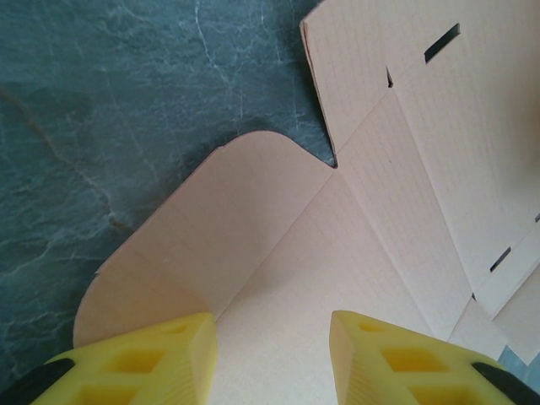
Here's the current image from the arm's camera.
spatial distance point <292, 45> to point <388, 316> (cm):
11.7
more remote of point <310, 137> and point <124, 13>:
point <310, 137>
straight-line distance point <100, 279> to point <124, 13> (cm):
5.9
